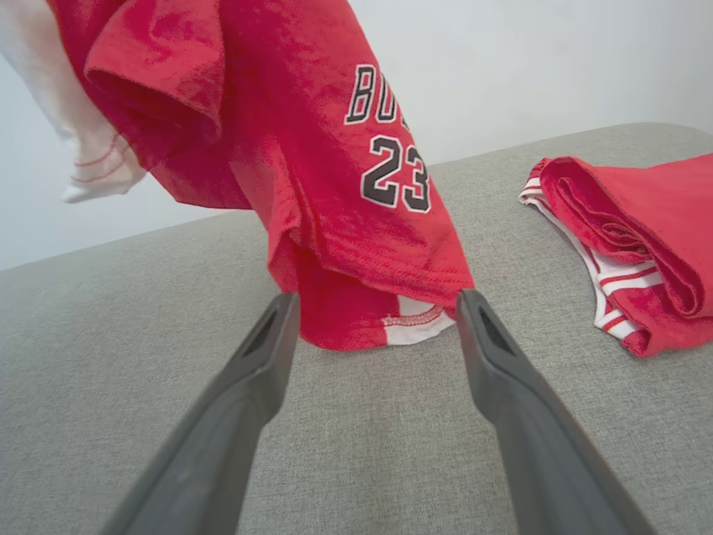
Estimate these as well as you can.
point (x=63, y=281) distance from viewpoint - 0.421 meters.
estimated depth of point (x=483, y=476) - 0.159 meters.
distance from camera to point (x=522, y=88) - 0.564 meters.
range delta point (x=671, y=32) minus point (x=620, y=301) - 0.318 meters.
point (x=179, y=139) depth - 0.161 meters.
